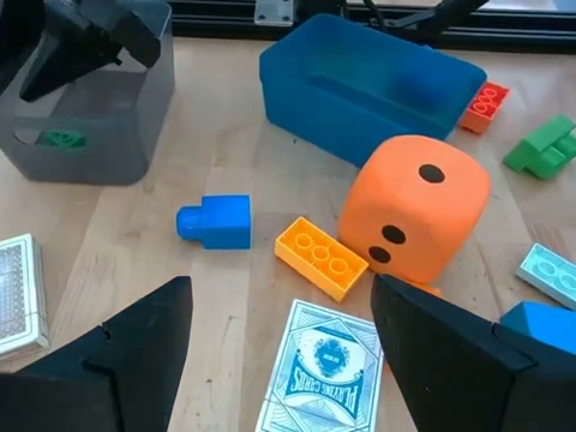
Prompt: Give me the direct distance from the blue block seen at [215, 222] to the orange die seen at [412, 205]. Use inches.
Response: 5 inches

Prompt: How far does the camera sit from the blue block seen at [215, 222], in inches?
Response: 12 inches

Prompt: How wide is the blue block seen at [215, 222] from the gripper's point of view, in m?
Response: 0.06 metres

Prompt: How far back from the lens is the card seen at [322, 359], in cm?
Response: 25 centimetres

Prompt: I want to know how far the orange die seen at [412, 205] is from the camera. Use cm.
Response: 25 centimetres

